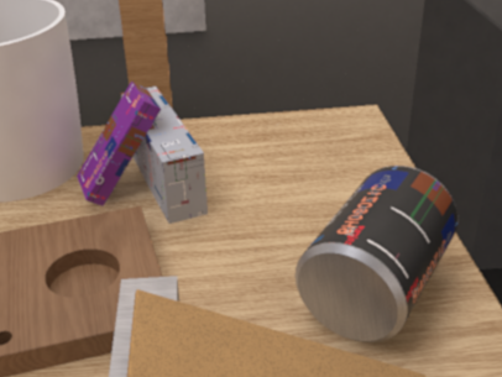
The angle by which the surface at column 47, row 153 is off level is 87°.
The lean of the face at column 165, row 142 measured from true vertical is 90°.
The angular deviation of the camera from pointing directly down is 57°.
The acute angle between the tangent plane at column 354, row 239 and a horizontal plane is 3°.
